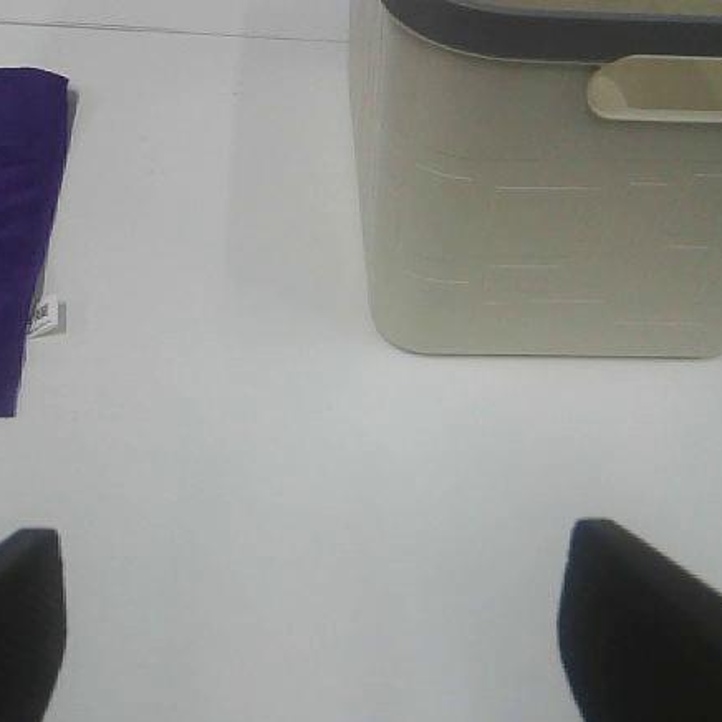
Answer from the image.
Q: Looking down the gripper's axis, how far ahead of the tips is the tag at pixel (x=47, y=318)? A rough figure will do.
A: Around 14 inches to go.
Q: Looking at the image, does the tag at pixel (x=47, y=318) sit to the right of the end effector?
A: nope
